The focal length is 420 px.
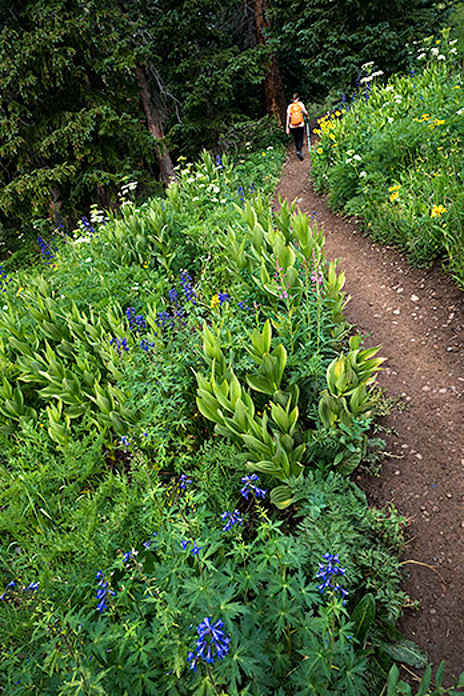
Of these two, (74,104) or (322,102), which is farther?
(322,102)

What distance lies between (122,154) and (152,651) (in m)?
11.1

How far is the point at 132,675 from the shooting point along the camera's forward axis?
160 centimetres

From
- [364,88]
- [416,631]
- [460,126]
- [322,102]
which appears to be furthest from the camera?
[322,102]

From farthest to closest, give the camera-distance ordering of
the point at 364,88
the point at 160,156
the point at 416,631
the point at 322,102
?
the point at 322,102 → the point at 160,156 → the point at 364,88 → the point at 416,631

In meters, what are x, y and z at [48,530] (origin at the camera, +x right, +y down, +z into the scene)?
(-1.02, 1.01, 2.35)

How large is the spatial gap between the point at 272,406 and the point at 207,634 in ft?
4.67

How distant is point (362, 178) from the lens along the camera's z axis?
19.3 ft

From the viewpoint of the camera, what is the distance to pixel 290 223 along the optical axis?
181 inches

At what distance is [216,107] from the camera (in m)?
12.0

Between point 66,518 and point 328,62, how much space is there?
11523mm

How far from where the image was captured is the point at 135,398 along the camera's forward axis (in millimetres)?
3118

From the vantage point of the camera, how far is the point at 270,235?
13.0ft

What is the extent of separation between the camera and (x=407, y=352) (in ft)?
12.3

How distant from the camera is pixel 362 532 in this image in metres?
2.37

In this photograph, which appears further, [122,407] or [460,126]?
[460,126]

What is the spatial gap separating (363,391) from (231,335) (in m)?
1.06

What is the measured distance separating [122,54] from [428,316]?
9.42 metres

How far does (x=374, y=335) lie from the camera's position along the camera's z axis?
4097mm

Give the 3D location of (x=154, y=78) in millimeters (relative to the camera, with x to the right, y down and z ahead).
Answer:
(-2049, -7108, 11440)

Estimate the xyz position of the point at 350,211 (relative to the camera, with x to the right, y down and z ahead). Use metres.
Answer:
(1.66, -1.92, 5.99)

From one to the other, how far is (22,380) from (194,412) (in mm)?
1745
